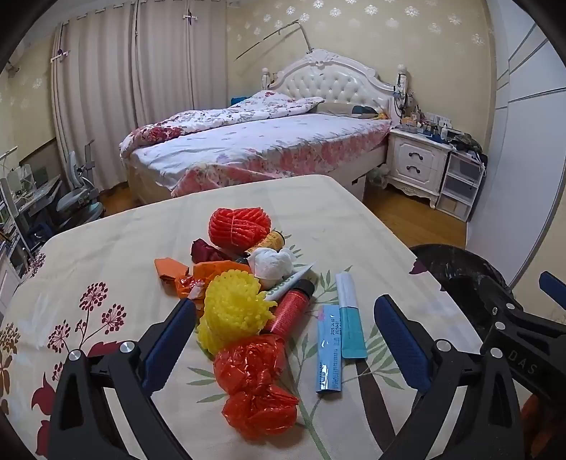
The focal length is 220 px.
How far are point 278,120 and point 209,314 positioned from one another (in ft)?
5.05

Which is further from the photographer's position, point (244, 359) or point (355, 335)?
point (355, 335)

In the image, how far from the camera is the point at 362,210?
1.136 ft

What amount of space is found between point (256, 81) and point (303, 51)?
92.9 centimetres

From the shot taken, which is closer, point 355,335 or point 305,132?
point 355,335

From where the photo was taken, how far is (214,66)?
2413mm

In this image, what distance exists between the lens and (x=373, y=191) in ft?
5.68

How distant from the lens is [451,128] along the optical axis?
1.42m

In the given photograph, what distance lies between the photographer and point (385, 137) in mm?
1547

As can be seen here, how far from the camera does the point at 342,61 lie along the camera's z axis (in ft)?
5.78

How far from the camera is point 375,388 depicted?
0.13 m

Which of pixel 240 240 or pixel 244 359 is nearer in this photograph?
pixel 244 359

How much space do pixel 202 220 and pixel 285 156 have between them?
1.887 feet

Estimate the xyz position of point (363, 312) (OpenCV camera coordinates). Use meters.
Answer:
(0.080, 0.080, 0.196)

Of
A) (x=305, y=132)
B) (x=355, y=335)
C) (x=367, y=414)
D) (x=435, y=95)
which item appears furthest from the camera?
(x=435, y=95)

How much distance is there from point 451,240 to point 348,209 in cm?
140.0

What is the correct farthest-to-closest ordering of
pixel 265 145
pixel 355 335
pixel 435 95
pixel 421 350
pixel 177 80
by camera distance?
pixel 177 80 > pixel 435 95 > pixel 265 145 > pixel 355 335 > pixel 421 350

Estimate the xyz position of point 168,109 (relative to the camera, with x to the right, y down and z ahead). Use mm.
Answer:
(-1488, -1584, 2269)

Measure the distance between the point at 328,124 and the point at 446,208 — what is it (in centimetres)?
122.6

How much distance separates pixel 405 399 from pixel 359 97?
7.804 feet

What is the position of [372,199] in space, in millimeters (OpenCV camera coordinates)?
(728, -252, 1675)

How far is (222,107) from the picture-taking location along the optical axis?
2.87 metres

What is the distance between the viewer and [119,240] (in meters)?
0.31
